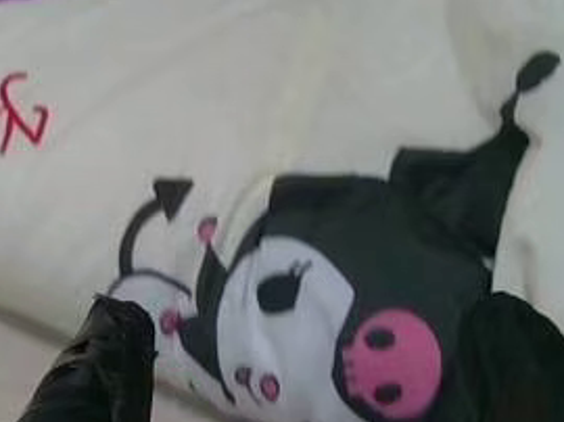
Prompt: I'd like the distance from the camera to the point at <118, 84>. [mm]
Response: 397

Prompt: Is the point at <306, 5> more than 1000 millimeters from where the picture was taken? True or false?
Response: False

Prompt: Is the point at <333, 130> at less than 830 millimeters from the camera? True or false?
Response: True

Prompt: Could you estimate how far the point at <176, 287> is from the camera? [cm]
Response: 34.7

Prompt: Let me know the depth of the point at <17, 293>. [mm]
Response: 390

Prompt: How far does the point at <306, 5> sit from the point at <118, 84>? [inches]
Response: 4.1

